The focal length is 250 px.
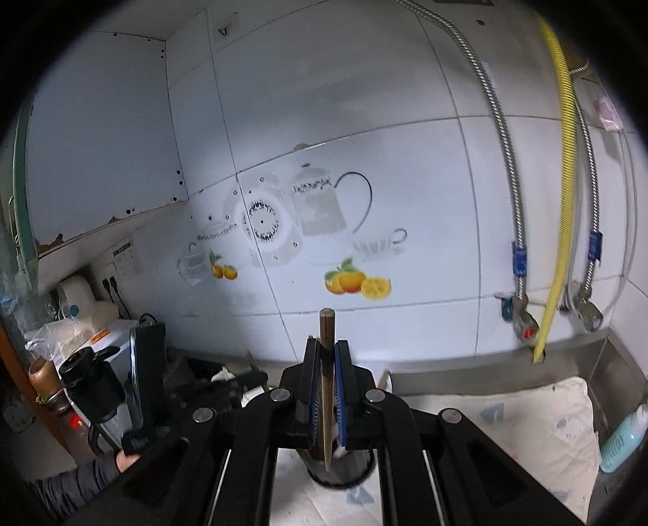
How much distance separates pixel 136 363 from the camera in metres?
0.14

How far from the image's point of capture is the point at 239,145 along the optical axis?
330mm

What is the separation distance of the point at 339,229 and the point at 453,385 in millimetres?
318

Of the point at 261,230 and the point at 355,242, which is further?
the point at 261,230

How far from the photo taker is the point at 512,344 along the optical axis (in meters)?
0.32

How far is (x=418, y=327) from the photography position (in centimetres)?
36.3

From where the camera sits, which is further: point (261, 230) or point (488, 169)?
point (261, 230)

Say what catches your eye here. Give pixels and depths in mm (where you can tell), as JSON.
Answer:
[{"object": "holder", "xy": [340, 465], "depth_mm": 261}, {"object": "teal bottle", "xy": [619, 441]}]

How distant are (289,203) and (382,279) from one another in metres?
0.17

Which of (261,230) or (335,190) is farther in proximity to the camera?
(261,230)

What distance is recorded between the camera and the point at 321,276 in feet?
1.24

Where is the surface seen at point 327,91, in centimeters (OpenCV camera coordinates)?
(0.3, -25.2, 26.3)

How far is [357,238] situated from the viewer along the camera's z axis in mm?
338

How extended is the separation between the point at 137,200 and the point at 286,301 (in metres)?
0.31

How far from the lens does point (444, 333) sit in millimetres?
354

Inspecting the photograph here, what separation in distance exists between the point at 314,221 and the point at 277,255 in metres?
0.09

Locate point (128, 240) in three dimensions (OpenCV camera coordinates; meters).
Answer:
(-0.534, -0.107, 0.511)

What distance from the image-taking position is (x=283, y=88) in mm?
275
